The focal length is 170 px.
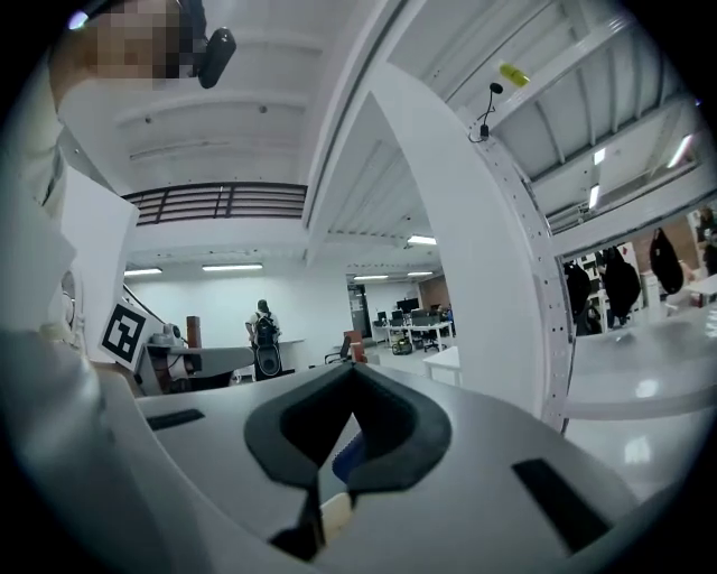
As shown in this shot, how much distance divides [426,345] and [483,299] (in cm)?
531.1

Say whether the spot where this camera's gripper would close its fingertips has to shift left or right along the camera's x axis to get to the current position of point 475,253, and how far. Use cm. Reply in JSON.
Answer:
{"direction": "right", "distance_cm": 32.2}

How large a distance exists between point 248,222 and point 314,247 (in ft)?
4.06

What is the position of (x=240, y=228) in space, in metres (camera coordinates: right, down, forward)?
(-1.915, -0.906, 2.418)

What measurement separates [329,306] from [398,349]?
8.118 ft

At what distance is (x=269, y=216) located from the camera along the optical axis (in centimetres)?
274.4

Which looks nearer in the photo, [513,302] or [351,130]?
[513,302]

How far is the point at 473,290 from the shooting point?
40.0 centimetres

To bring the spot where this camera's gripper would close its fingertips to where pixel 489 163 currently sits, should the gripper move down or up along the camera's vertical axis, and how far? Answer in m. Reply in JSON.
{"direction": "up", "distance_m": 0.395}

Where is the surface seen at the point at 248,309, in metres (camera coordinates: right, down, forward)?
(-2.352, 0.594, 3.311)

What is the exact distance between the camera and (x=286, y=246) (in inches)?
110.79

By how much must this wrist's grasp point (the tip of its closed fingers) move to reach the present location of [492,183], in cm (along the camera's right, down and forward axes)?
(35.9, -31.0, 22.3)

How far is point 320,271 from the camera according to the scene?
414.5 cm

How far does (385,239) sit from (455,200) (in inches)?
129.59

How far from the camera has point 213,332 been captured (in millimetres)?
2900

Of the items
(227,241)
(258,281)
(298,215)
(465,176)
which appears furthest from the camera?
(258,281)

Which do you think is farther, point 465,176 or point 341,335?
point 341,335

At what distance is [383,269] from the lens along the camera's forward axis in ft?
18.62

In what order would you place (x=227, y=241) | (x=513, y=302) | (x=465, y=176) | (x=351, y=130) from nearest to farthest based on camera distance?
(x=513, y=302), (x=465, y=176), (x=351, y=130), (x=227, y=241)

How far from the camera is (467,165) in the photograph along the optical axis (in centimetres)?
37.0

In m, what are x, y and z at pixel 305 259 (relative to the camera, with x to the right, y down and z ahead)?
(-1.254, -0.577, 4.071)

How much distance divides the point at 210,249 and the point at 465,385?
3.58 metres

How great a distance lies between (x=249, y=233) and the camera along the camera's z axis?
8.057 ft

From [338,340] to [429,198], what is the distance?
3767 mm

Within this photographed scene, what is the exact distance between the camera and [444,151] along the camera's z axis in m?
0.42

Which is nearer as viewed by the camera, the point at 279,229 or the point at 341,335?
the point at 279,229

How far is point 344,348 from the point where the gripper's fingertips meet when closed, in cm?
342.7
